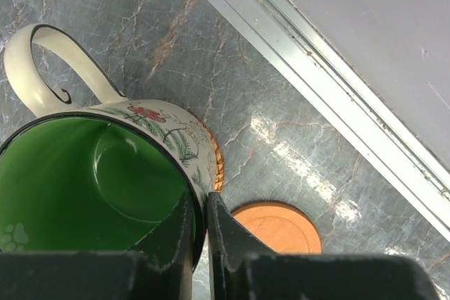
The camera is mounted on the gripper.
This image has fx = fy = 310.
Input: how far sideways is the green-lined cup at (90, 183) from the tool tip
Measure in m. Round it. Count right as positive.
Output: -0.07
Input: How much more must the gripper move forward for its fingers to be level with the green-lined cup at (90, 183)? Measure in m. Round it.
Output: 0.03
